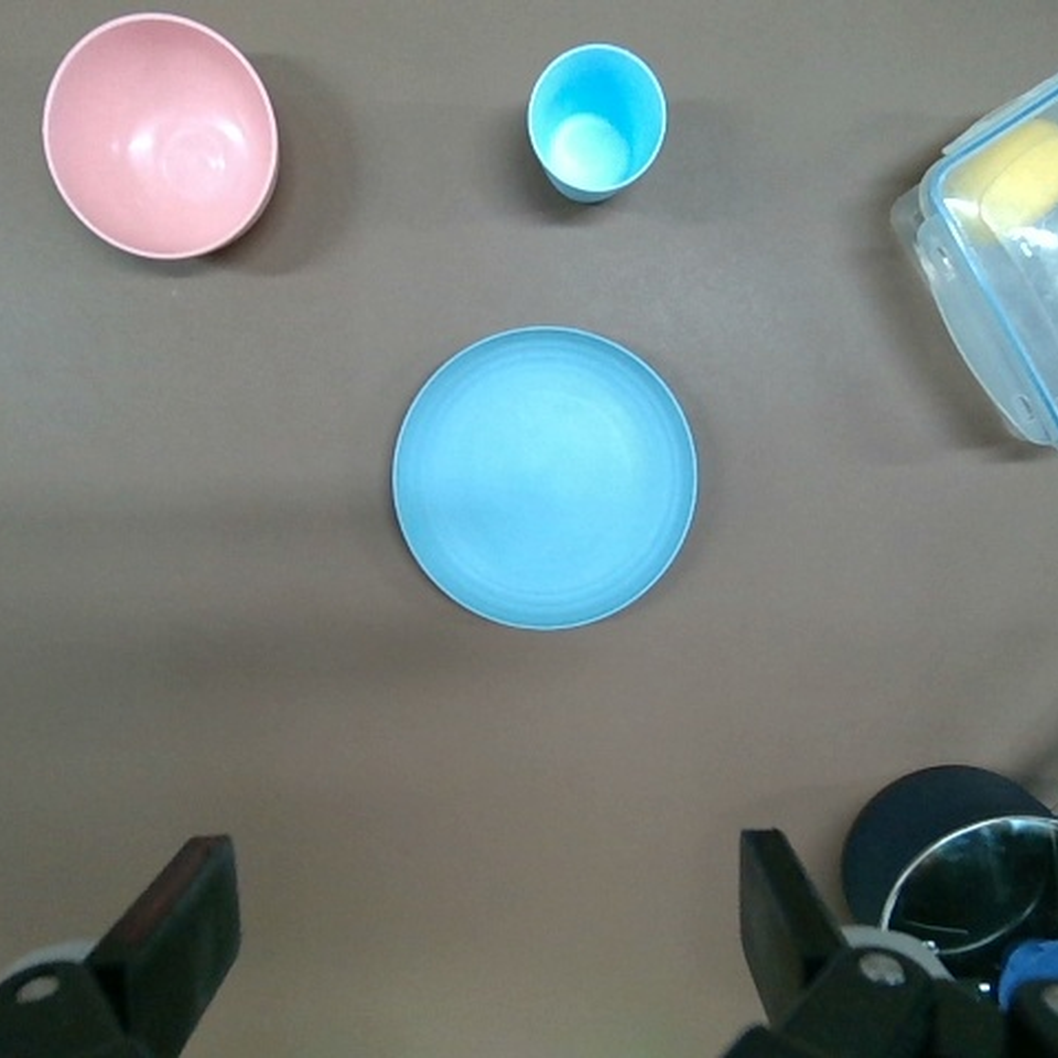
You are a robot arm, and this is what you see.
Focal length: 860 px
left or right: which way does the light blue plate at [545, 450] go to reach the pale pink plate at [157, 120]?
Options: left | right
=> left
In the image, to move the pale pink plate at [157, 120] to the light blue plate at [545, 450], is the direction down or up?
Options: down | up
=> down
Is the light blue plate at [545, 450] narrow enough for the jaws at an opening of 30 centimetres?
Options: No | Yes
=> Yes
